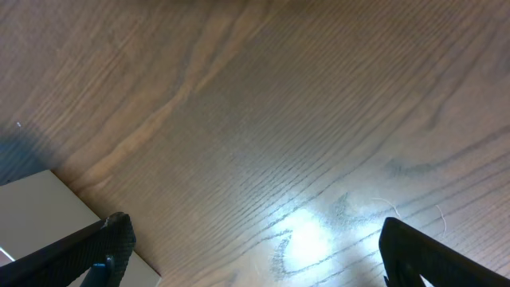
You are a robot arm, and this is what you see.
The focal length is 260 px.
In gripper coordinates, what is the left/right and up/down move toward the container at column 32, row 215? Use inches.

8.6in left; 4.0in down

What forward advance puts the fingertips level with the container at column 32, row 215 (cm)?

roughly 12.8cm

